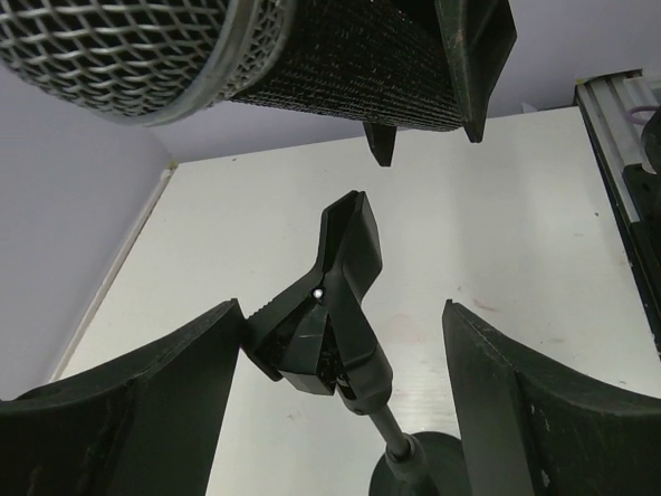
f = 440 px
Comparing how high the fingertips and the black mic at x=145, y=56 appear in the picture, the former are lower.
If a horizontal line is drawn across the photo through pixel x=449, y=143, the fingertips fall below it.
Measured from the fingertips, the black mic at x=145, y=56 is 0.101 m away.
